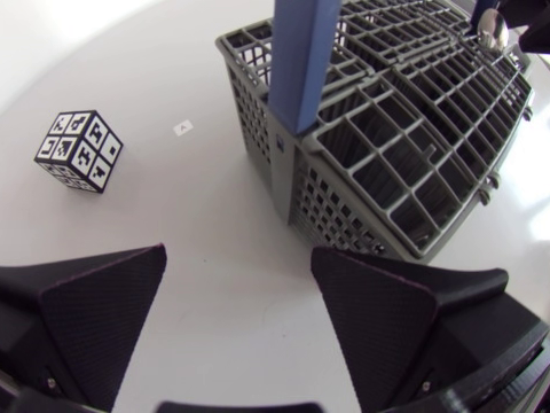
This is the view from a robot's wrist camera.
Compute the depth of the surface at (242,149) in camera coordinates.
Answer:
approximately 23.1 cm
Along the viewing direction, how far away is the surface at (240,9)?
Answer:
approximately 33.9 cm
The surface at (313,400) closer than 7.9 cm to the lens? Answer yes or no.
Answer:
no
i need the depth for the surface at (201,85)
Answer:
approximately 26.6 cm
Let me know the depth of the surface at (62,162).
Answer:
approximately 16.3 cm
Give me the depth of the surface at (199,286).
Answer:
approximately 18.7 cm
So how far away from us is the surface at (327,373) in this picture?
Answer:
approximately 16.3 cm
What's the distance between the surface at (313,400) and the surface at (62,162)?
Answer:
approximately 27.9 cm
